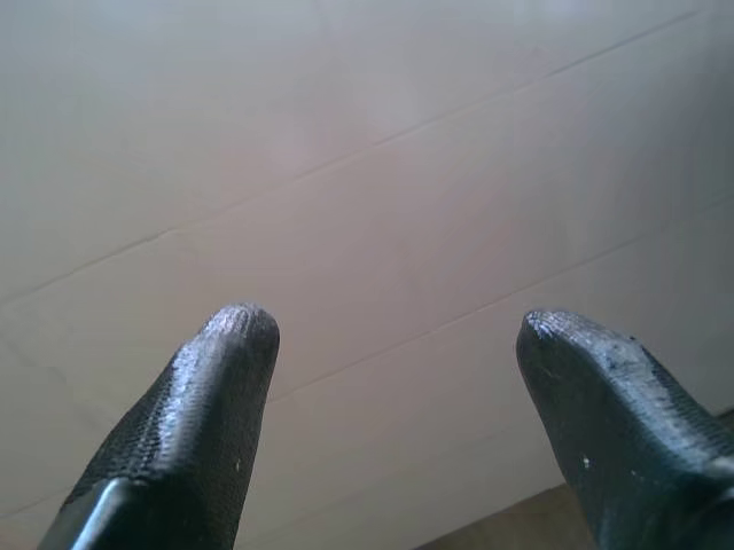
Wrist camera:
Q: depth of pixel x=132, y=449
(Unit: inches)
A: approx. 2.3 inches
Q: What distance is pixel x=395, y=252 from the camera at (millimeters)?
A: approx. 517 millimeters
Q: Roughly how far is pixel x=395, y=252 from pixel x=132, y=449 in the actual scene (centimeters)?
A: approx. 46.5 centimeters
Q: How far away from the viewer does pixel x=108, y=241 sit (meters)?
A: approx. 0.445 meters
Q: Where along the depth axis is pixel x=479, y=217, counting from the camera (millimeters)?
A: approx. 516 millimeters
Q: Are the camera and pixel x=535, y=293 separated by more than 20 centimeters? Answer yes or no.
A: yes
